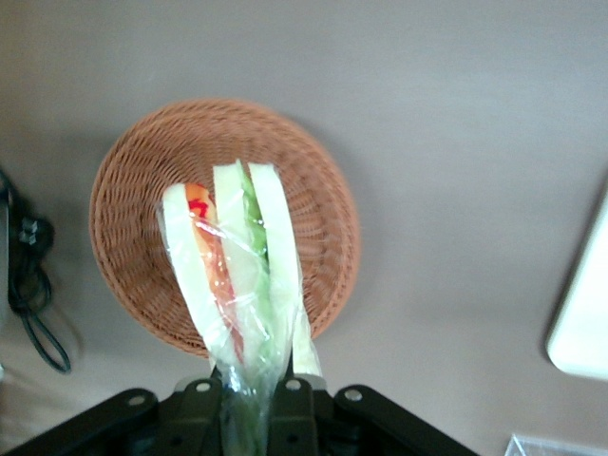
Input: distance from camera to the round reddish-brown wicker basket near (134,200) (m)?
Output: It's about 0.418 m away.
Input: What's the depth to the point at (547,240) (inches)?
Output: Maybe 16.2 in.
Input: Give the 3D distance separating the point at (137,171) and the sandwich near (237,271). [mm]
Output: Straight line: 320 mm.
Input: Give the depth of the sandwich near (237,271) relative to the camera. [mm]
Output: 131 mm or so.
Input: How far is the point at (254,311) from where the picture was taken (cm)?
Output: The camera is 12.9 cm from the point at (254,311).
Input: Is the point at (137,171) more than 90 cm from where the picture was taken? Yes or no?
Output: No
